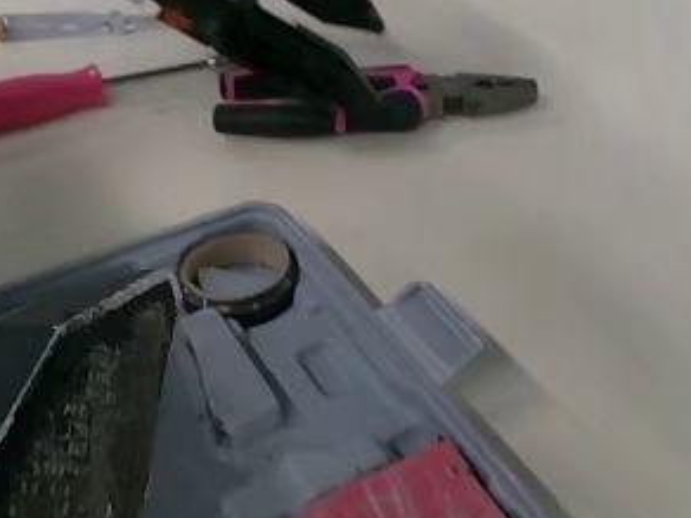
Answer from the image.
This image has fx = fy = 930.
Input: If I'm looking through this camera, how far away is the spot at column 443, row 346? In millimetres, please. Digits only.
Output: 306
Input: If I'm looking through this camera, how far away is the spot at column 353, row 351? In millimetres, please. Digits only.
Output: 309
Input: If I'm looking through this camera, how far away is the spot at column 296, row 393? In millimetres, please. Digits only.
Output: 297
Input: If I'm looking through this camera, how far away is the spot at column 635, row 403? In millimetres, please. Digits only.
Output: 302
